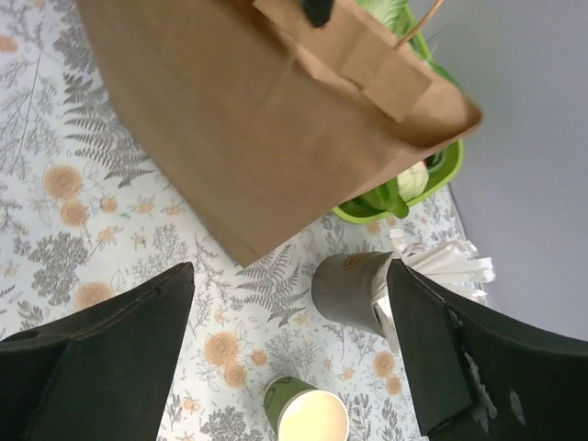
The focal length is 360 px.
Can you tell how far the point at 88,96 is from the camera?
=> It's 0.454 m away.
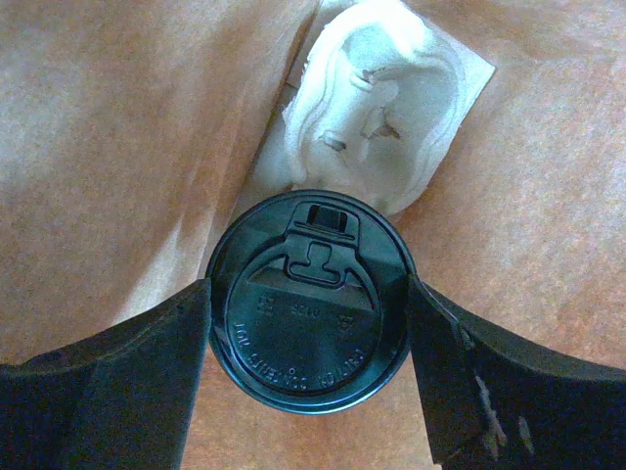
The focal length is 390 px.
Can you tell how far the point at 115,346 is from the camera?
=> It's 0.084 m away.
